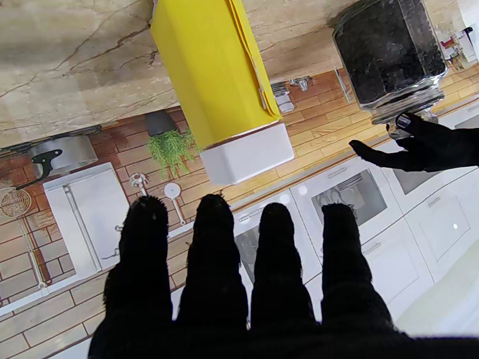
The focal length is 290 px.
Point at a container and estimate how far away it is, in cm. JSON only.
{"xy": [213, 72], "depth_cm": 19.8}
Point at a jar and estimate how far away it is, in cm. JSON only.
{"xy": [388, 51], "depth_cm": 34.8}
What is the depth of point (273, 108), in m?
0.212
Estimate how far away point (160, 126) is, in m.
0.590
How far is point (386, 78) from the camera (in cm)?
35.8
